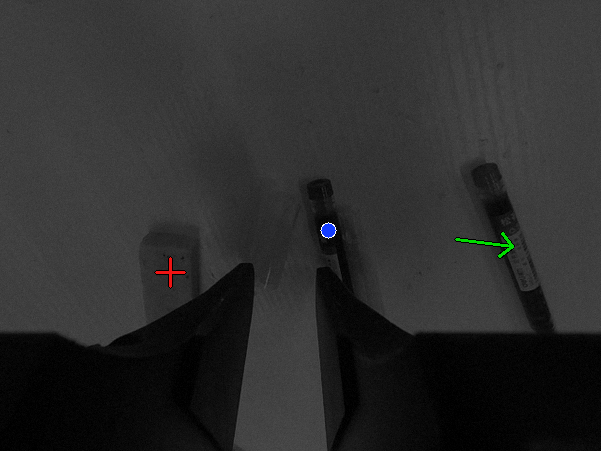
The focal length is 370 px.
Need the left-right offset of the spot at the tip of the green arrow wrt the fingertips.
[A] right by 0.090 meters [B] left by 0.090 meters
[A] right by 0.090 meters
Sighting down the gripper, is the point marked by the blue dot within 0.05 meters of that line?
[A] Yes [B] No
[A] Yes
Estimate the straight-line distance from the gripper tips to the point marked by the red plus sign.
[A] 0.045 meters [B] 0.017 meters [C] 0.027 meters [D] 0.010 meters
[A] 0.045 meters
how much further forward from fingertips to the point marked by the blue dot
0.008 meters
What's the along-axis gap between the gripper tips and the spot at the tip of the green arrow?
0.005 meters
